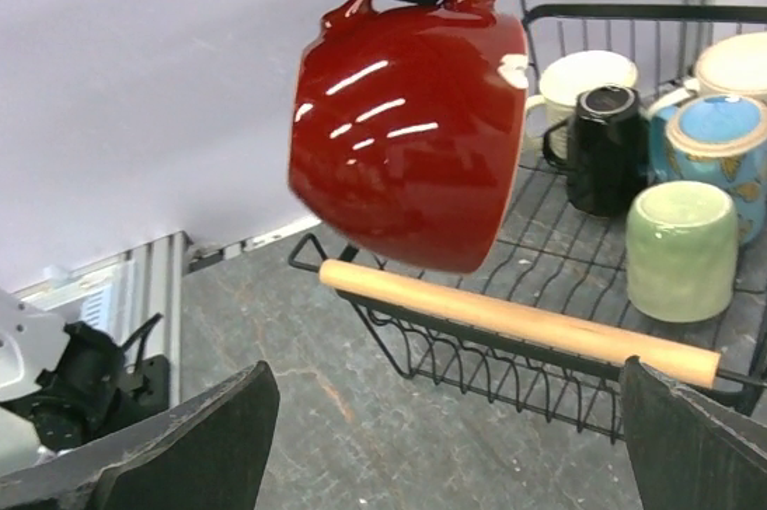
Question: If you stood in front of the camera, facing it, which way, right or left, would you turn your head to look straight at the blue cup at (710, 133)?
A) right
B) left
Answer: B

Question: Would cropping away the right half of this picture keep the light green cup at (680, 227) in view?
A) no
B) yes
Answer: A

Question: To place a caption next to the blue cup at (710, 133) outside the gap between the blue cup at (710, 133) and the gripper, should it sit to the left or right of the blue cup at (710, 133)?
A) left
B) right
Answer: B

